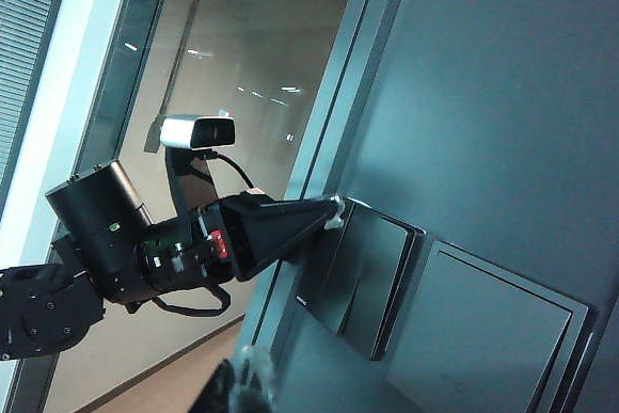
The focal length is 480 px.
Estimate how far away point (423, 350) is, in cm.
26.1
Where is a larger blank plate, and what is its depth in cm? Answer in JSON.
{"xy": [485, 336], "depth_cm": 23.4}
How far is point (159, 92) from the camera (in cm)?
154.2
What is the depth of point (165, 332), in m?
1.864
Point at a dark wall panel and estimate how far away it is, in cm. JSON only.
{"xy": [502, 97], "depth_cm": 26.6}
